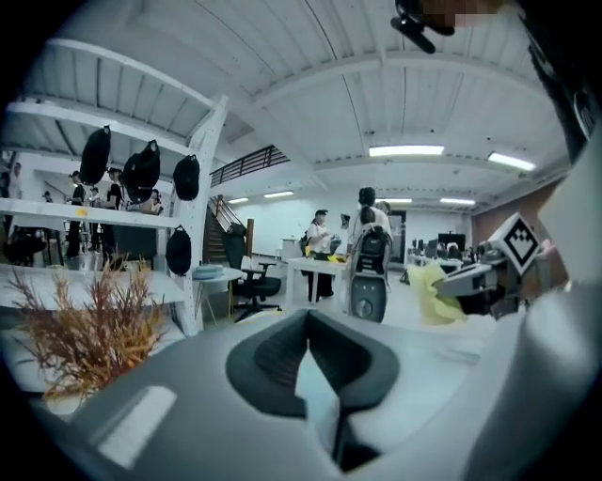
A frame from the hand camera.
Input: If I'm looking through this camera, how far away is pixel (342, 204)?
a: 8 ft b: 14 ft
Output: b
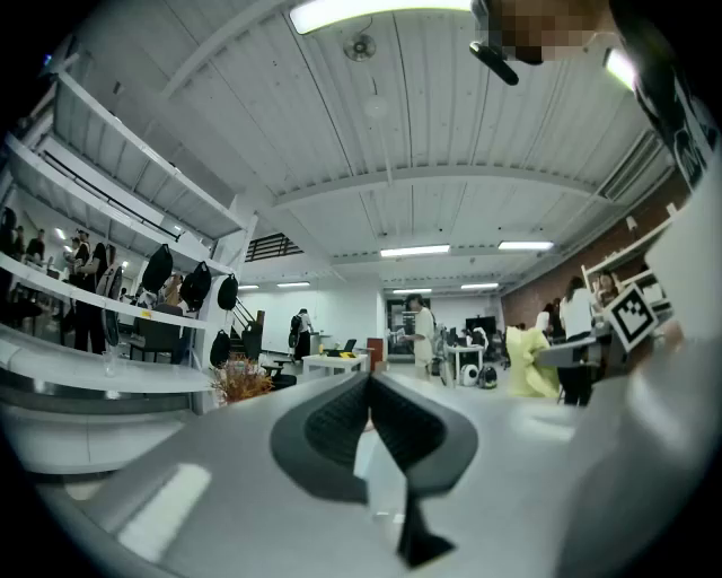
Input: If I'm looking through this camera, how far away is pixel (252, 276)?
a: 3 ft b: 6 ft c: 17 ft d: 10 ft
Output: c
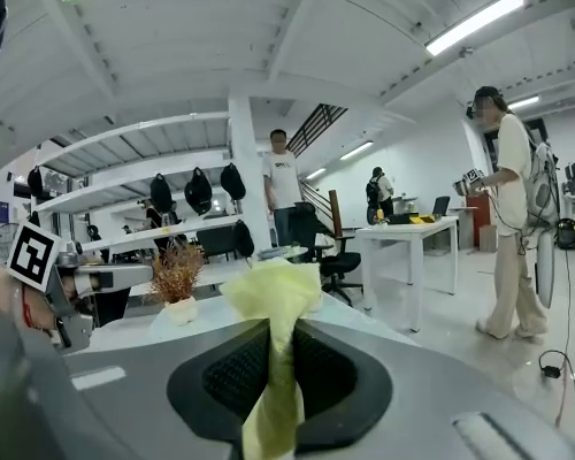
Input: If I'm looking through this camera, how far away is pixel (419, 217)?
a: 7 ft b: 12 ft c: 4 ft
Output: c
